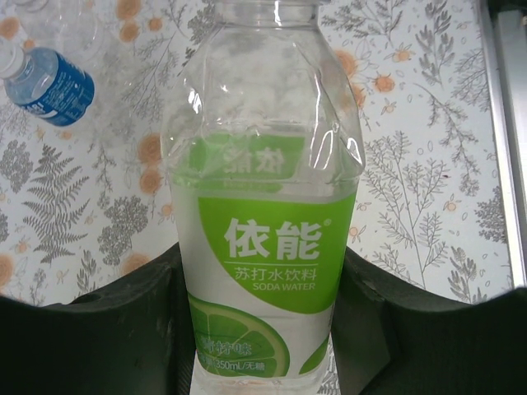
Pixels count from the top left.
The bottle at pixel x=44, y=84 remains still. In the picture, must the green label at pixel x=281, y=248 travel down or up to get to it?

Up.

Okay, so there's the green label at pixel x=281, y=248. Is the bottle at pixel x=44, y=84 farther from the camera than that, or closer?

Farther.

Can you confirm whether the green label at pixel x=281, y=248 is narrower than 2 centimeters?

No.

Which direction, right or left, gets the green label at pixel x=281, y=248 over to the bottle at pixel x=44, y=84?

Left.

